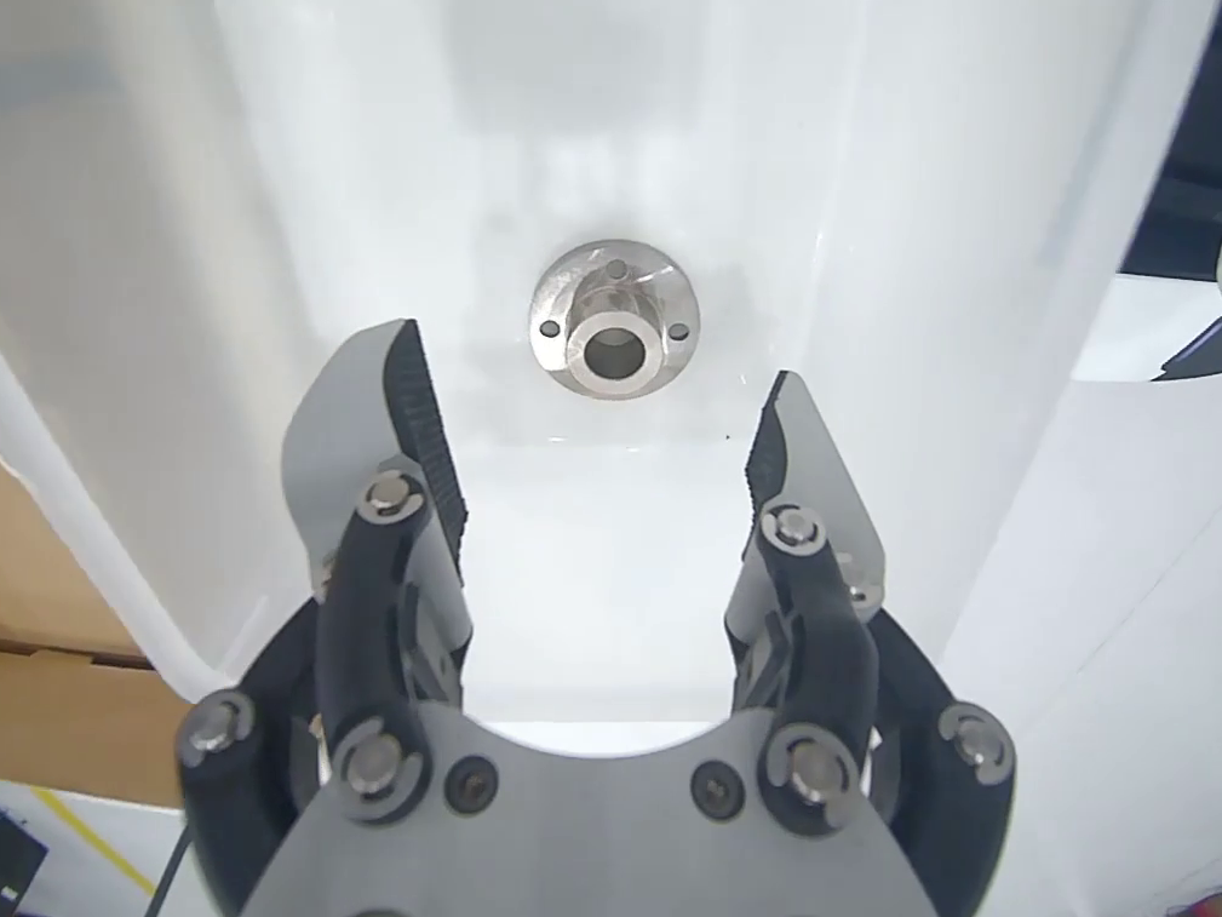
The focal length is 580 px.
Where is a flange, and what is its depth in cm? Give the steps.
Position in the image: (614, 321)
Edge pixels: (528, 320), (699, 320)
Apparent span = 699 - 528 = 171 px
Actual span ~ 5.5 cm
Depth = focal length * actual span / apparent span = 580 * 5.5 / 171 = 18.7 cm
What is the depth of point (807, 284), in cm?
18.9
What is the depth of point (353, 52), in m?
0.155
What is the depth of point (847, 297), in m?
0.191
